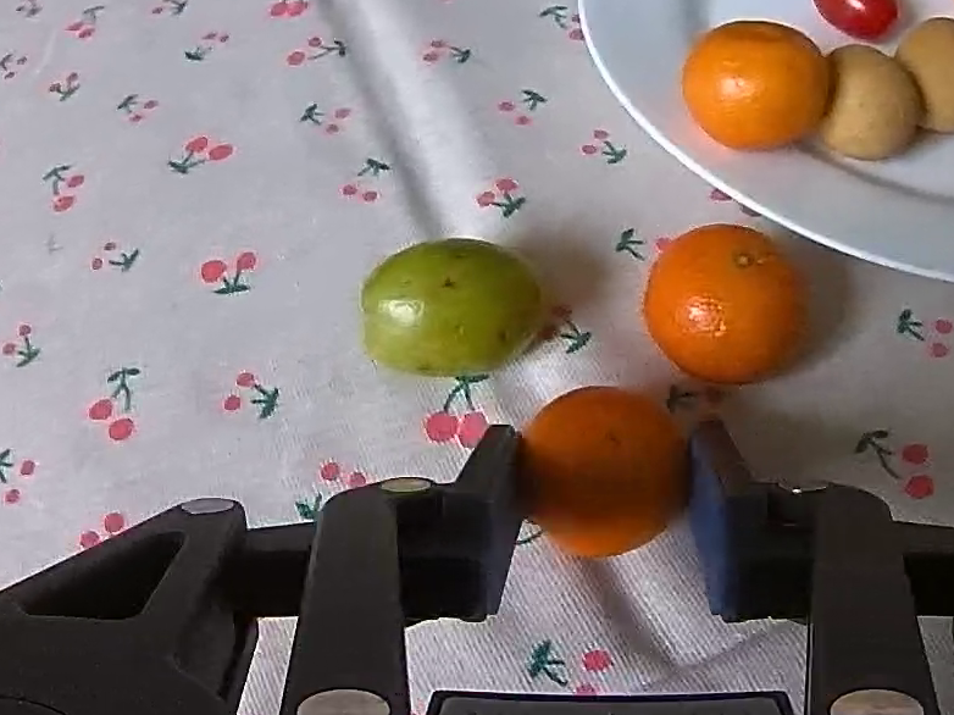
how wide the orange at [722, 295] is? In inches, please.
approximately 1.2 in

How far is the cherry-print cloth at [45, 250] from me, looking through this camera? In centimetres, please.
approximately 20.1 cm

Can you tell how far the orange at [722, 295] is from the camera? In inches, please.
approximately 6.7 in

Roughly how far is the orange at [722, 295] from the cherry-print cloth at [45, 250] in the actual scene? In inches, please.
approximately 6.6 in

